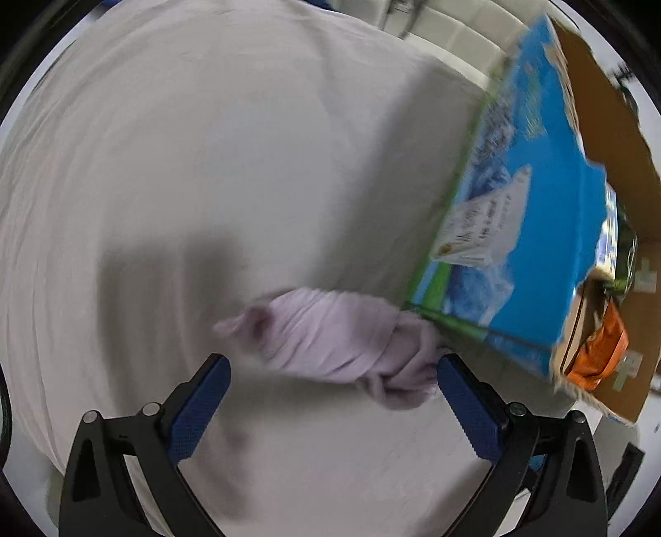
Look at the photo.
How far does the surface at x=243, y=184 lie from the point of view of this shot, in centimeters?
The depth of the surface at x=243, y=184 is 12.9 cm.
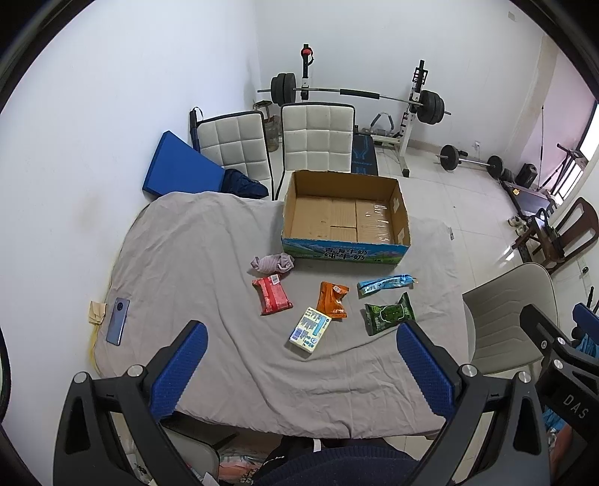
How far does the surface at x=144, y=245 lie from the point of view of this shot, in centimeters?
The depth of the surface at x=144, y=245 is 59.3 cm.
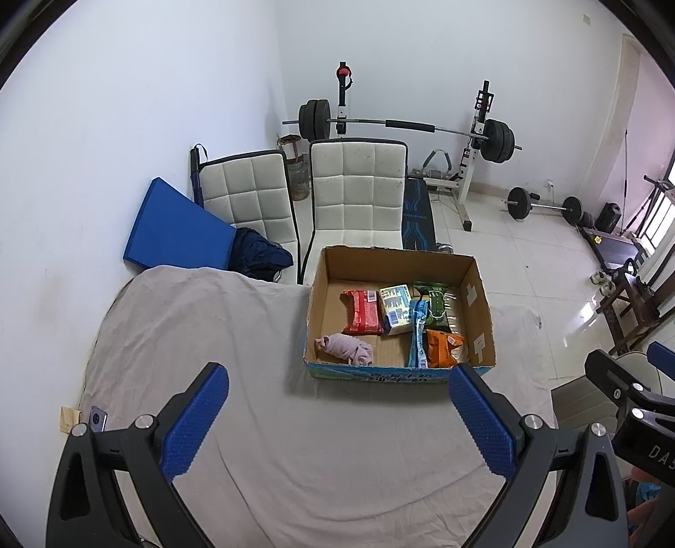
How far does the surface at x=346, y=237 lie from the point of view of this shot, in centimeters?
The depth of the surface at x=346, y=237 is 117.0 cm.
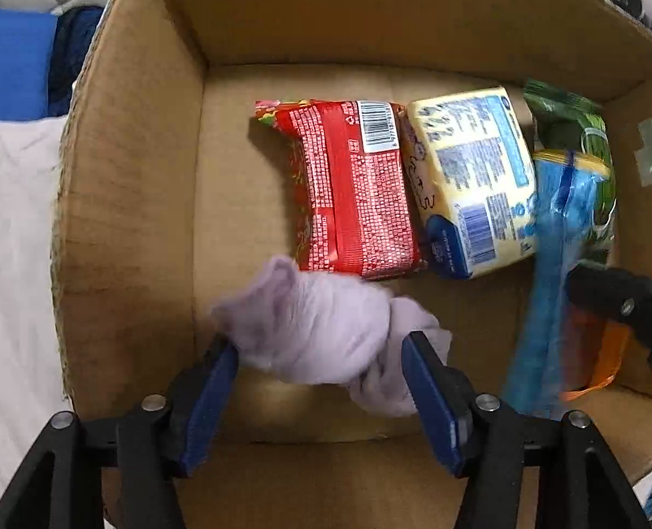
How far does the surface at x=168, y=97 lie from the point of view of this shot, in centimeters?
The depth of the surface at x=168, y=97 is 13.1 cm.
